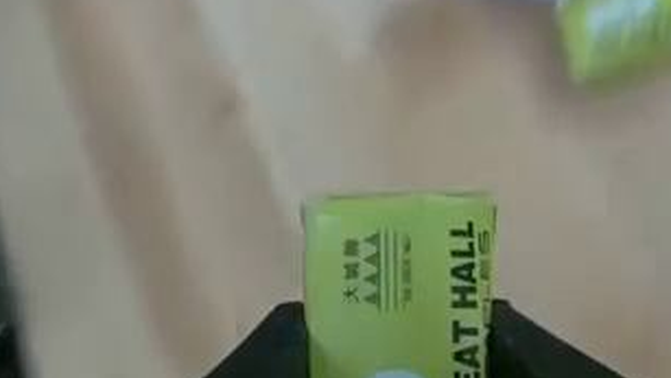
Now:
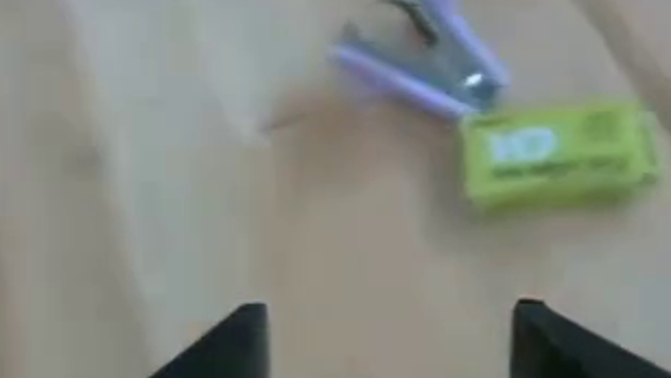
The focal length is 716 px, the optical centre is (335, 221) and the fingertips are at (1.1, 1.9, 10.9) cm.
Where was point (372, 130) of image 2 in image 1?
[474, 21]
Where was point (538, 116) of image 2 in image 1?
out of view
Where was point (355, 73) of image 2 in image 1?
out of view
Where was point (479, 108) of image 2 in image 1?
out of view
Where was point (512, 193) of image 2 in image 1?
[617, 61]
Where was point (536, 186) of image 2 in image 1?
[641, 50]
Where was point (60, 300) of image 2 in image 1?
[227, 232]
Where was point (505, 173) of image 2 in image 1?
[608, 43]
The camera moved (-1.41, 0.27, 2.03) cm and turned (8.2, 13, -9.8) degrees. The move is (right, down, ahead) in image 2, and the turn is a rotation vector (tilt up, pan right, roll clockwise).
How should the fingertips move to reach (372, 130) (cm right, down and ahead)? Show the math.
In image 1: (474, 21)
Lens distortion: small
Corrected for the turn = (474, 21) rotated by (-8.2, -13, 9.8) degrees = (331, 142)
Parallax in x = 331 - 372 = -41 px
Pixels from centre = 331 - 335 = -4 px
Depth = (focal length * move right - pixels from centre * move ahead) / parallax = (716 * (-1.41) - (-4) * 2.03) / (-41) = (-1009.56 - (-8.12)) / (-41) = -1001.44 / (-41) = 24.4 cm
Right of the camera = (x - centre x) * depth / focal length = (372 - 335) * 24.4 / 716 = 1.3 cm
Down from the camera = (y - centre y) * depth / focal length = (130 - 221) * 24.4 / 716 = -3.1 cm
Offset = (right, down, depth) - fingertips = (1.3, -3.1, 24.4) - (1.1, 1.9, 10.9) = (0.2, -5.0, 13.5) cm
If I closed now, would that point be between the fingertips? no
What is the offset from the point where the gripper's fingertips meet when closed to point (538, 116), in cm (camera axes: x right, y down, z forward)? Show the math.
In image 1: out of view, so can't triangulate
Depth by eye ≈ 22.2 cm
Right of the camera = (x - centre x) * depth / focal length = (538 - 335) * 22.2 / 716 = 6.3 cm
Down from the camera = (y - centre y) * depth / focal length = (116 - 221) * 22.2 / 716 = -3.3 cm
Offset = (right, down, depth) - fingertips = (6.3, -3.3, 22.2) - (1.1, 1.9, 10.9) = (5.2, -5.2, 11.3) cm
If I closed now, would that point be between the fingertips? no
